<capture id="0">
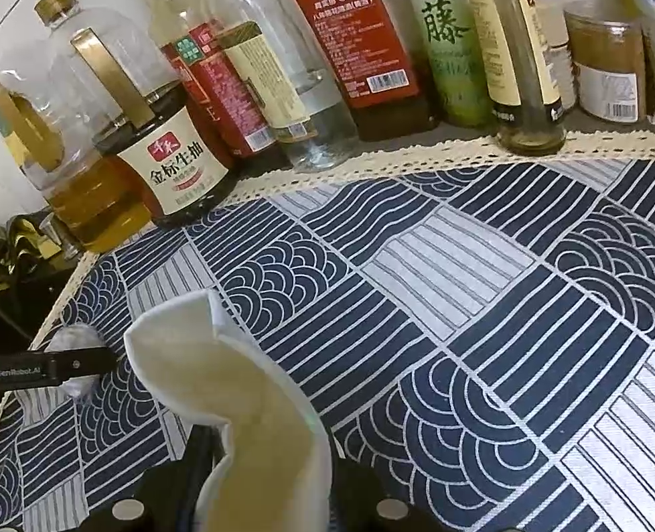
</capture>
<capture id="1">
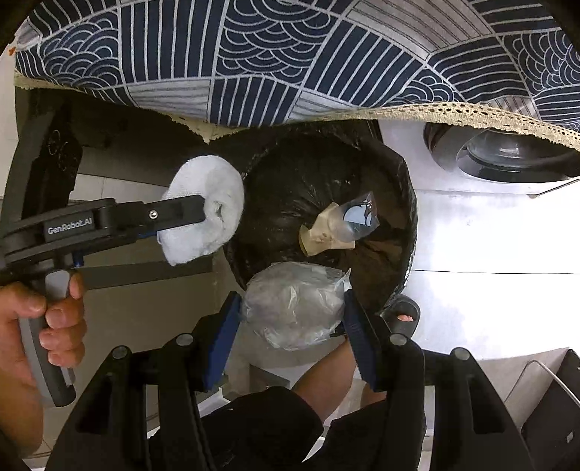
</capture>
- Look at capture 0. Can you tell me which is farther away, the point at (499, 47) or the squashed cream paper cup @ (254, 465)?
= point at (499, 47)
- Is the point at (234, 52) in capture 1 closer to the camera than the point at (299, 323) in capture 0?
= Yes
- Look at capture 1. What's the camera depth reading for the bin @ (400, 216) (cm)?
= 24.4
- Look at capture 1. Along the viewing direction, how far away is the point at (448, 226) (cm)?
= 61.2
